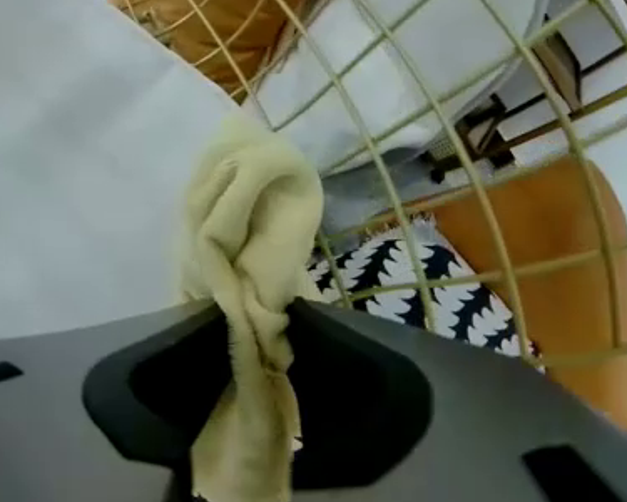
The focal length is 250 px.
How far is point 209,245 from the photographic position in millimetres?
96

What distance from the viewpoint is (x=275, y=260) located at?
10.6 centimetres

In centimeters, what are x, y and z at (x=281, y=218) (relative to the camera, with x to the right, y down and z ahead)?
(-1.3, -1.3, 10.4)

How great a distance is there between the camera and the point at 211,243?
96 millimetres

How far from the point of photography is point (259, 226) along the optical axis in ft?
0.34

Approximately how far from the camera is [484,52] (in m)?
0.18

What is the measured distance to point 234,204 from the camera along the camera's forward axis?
9.2cm

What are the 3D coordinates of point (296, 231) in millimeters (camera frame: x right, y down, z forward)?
(-7, -8, 106)

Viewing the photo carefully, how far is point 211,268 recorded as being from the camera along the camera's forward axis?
97 millimetres

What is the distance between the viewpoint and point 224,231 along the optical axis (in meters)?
0.10

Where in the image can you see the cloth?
[249,223]
